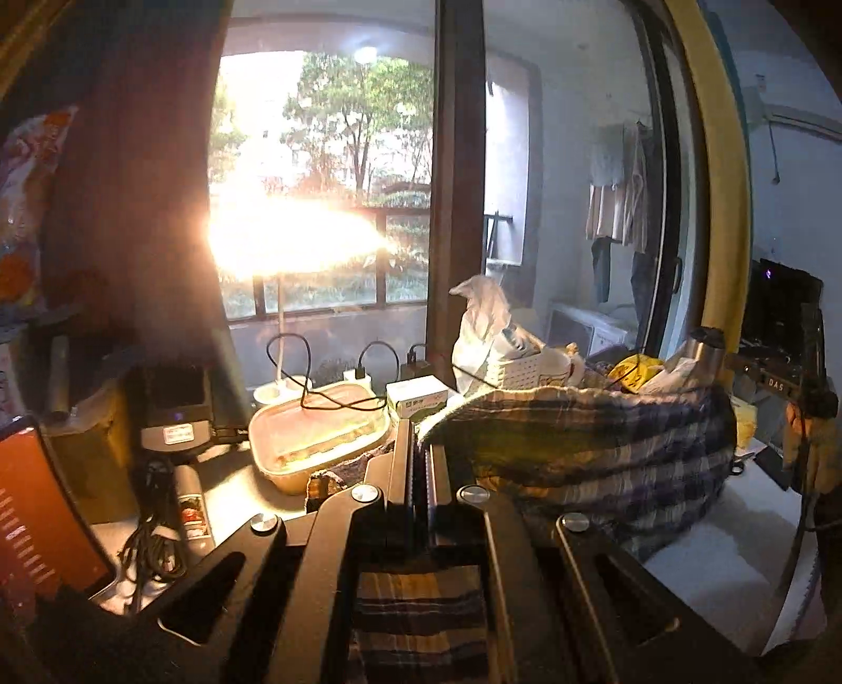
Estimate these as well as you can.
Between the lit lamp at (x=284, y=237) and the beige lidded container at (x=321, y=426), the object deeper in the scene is the beige lidded container.
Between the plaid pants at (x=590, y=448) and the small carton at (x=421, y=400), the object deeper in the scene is the small carton.
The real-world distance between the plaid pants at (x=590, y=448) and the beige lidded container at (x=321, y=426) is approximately 30.3cm.
